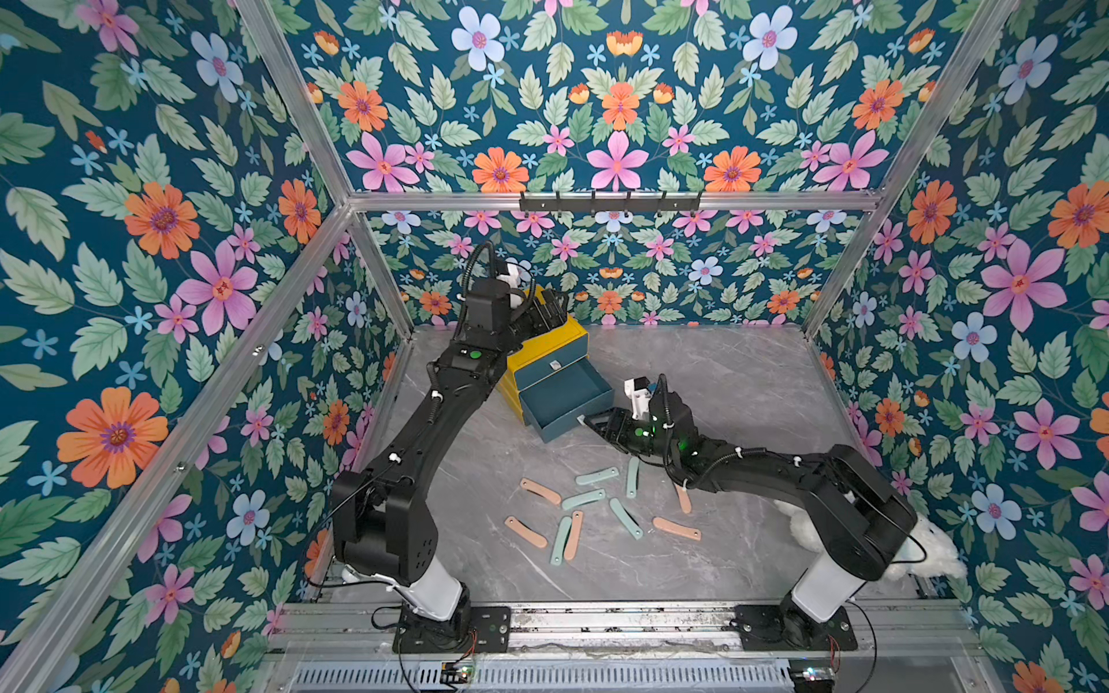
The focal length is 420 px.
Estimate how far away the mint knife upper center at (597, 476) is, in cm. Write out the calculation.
True size ≈ 9.6 cm
Edge pixels: (576, 481), (618, 470)
Size in pixels = √((618 - 576)² + (481 - 470)²) = 43 px
Distance from the camera = focal length × true size / size in pixels = 420 × 9.6 / 43 = 93.8 cm
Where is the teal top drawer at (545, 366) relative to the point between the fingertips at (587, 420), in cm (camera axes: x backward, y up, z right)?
-2.5, 11.0, -8.7
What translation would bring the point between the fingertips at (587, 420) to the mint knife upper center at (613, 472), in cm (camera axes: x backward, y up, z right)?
-8.3, -12.6, 5.8
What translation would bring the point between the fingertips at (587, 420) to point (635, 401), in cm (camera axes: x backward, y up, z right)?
4.7, 4.2, 9.3
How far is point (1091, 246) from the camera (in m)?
0.575
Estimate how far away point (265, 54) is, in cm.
72.3
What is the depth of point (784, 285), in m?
1.150
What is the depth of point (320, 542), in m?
0.891
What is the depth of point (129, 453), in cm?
52.3
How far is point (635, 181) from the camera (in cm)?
93.0
